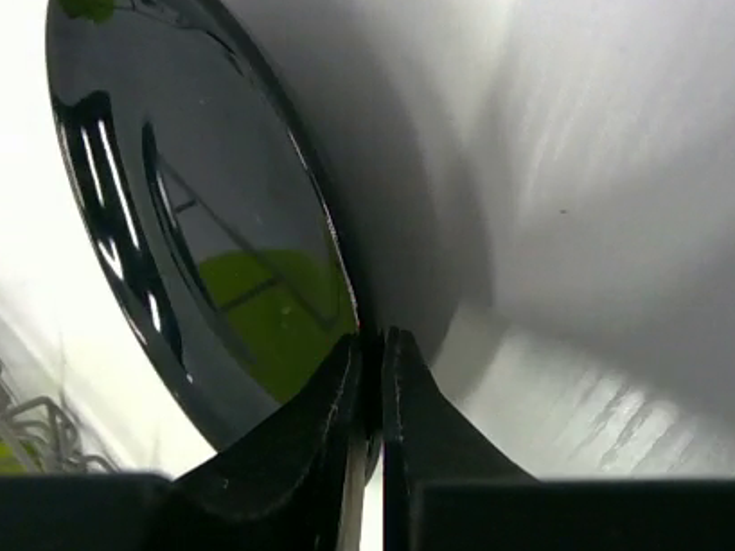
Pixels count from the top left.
How far apart, point to point, are the spot at column 33, row 96 and the spot at column 518, row 410? Measure in millimetres. Answer in JSON.
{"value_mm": 236}
Tell which is farther away: the spot at column 363, row 282 or the spot at column 33, row 96. Answer in JSON.
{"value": "spot at column 33, row 96"}
What distance is the spot at column 518, row 410 from the camera at? Measure in millimetres. Answer in JSON.
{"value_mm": 152}
